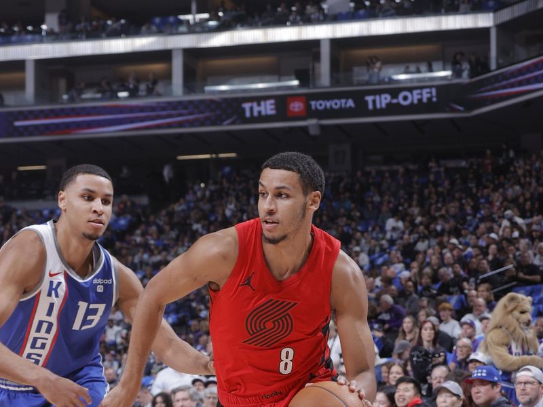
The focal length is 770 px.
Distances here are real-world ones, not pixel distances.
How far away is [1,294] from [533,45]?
69.2 feet

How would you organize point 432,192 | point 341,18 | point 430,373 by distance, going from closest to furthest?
point 430,373
point 432,192
point 341,18

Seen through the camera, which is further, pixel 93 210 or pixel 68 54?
pixel 68 54

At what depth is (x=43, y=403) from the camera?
479 centimetres

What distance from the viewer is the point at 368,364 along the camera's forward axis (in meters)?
4.06

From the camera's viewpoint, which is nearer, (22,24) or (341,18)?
(341,18)

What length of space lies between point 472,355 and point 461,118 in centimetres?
1772

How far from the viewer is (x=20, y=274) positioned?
4672 mm

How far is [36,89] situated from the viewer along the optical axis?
3119 cm

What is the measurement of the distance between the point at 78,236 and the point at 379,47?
84.5 ft

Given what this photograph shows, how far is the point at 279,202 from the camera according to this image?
12.9ft

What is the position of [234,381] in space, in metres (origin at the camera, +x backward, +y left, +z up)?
(-4.10, 0.20, -0.95)

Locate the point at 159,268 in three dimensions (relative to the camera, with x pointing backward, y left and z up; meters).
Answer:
(-21.11, 3.07, -1.78)

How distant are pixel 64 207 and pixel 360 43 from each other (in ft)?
81.8

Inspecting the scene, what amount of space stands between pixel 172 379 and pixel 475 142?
2020cm

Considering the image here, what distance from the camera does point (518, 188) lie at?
18766mm

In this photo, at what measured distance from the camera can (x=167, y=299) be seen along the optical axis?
4031 millimetres

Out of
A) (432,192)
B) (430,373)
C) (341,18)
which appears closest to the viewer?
(430,373)

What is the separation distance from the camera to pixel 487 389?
7094mm

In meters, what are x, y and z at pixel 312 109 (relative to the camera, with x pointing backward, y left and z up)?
(-25.34, -1.35, 3.10)

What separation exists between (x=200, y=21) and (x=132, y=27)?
8.81ft

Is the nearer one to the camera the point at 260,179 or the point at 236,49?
the point at 260,179

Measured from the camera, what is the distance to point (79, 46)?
2984cm
